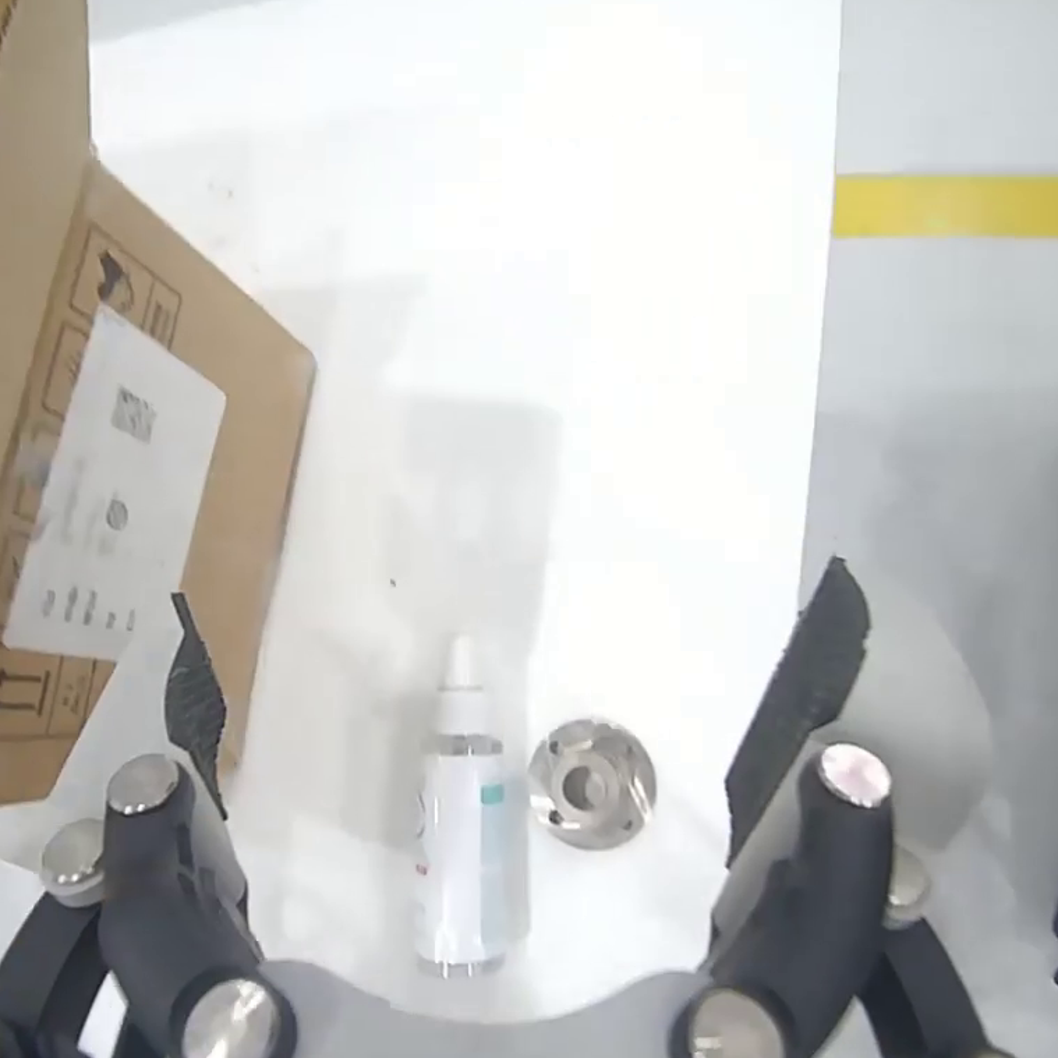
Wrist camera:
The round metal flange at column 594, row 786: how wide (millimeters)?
Approx. 50 millimeters
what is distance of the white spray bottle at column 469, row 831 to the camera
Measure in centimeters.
Approx. 27.5 centimeters
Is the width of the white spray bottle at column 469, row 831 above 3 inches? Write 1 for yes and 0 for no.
0
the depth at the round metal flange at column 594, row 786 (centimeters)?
Approx. 28.0 centimeters
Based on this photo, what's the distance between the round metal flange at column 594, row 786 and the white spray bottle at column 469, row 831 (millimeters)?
Approx. 55 millimeters
